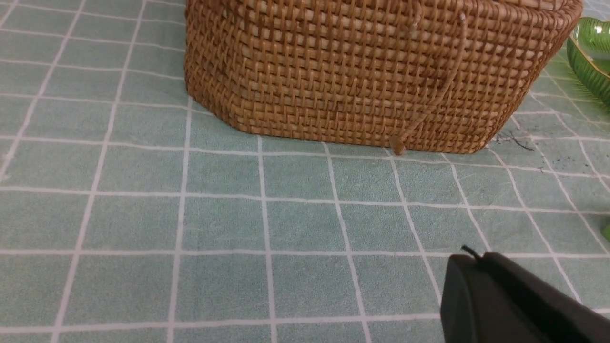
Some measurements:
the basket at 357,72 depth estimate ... 27.8 cm
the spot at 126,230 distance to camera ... 24.3 cm
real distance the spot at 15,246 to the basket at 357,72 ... 21.6 cm
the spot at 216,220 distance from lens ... 26.2 cm
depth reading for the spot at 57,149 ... 27.3 cm
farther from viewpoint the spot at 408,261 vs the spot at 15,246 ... the spot at 408,261
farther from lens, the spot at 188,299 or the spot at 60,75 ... the spot at 60,75
